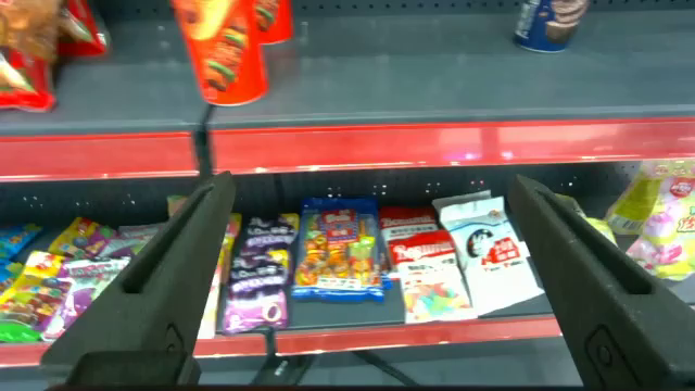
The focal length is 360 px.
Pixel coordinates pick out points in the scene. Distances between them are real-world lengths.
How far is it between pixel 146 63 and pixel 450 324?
601mm

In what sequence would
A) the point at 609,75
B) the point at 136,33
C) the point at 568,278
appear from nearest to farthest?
the point at 568,278 → the point at 609,75 → the point at 136,33

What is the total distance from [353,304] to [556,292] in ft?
1.82

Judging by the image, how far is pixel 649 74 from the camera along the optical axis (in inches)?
15.15

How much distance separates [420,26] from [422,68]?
0.14m

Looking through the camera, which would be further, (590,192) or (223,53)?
(590,192)

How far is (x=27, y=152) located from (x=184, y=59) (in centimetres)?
18.7

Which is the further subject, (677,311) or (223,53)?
(223,53)

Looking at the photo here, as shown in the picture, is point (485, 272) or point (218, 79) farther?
point (485, 272)

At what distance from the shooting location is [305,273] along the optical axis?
64.6 centimetres

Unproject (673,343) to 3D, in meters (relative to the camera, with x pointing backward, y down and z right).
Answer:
(-0.068, 0.027, 0.063)

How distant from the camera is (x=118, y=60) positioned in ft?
1.40

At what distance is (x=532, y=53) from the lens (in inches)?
16.84

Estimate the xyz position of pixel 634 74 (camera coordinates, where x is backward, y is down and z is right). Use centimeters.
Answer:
(-38.5, -14.1, 31.7)

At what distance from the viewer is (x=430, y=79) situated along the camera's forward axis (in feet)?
1.23

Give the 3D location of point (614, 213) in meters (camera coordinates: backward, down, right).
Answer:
(-0.733, 0.023, 0.559)

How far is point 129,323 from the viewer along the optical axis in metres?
0.07

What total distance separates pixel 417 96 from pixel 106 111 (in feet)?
0.99

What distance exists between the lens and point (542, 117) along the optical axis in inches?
12.72

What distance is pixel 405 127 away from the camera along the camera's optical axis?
31.5 centimetres

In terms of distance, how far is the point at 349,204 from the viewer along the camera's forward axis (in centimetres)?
76.3

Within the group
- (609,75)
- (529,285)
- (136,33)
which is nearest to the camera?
(609,75)

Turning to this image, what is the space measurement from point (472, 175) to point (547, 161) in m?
0.45
